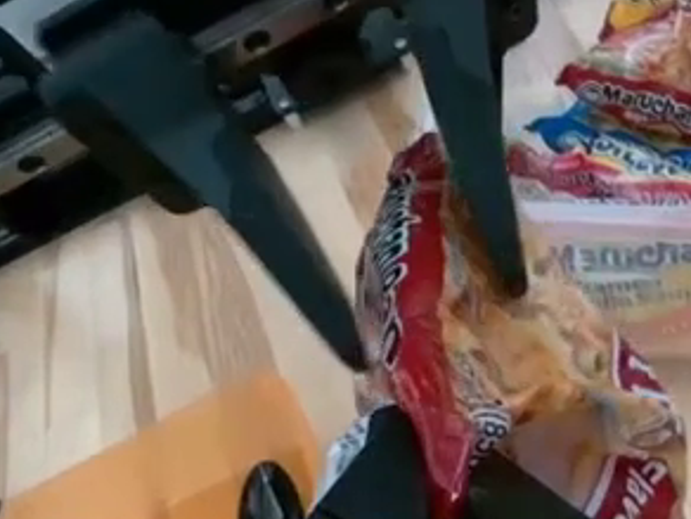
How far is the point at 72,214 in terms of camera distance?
21.3 centimetres

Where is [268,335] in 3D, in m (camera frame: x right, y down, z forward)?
(-0.053, 0.053, 0.530)

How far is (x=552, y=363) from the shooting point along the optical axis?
112 millimetres

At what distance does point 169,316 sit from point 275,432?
178 mm

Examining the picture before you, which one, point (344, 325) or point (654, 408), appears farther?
point (344, 325)

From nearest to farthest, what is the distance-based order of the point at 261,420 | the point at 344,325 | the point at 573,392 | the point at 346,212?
the point at 573,392, the point at 344,325, the point at 261,420, the point at 346,212

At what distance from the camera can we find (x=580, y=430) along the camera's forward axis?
11.1cm

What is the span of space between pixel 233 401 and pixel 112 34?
29.7 cm

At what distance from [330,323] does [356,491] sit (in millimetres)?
66

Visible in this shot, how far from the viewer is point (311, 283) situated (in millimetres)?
145

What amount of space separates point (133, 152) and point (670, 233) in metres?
0.20

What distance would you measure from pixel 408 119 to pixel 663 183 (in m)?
0.31

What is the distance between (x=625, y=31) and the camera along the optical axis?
1.277ft

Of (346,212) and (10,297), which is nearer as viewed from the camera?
(346,212)

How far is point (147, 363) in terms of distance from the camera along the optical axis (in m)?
0.55

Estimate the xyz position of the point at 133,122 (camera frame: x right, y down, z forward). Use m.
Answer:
(-0.042, -0.027, 0.157)

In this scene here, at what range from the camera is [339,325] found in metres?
0.14

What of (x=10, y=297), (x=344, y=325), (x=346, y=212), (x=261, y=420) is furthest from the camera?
(x=10, y=297)

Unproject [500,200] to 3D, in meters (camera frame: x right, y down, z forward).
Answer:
(0.027, -0.010, 0.133)

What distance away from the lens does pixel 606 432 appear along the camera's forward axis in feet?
0.37

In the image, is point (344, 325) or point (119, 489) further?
point (119, 489)

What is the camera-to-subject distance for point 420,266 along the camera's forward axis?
11.6 cm

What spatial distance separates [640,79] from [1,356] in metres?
0.51
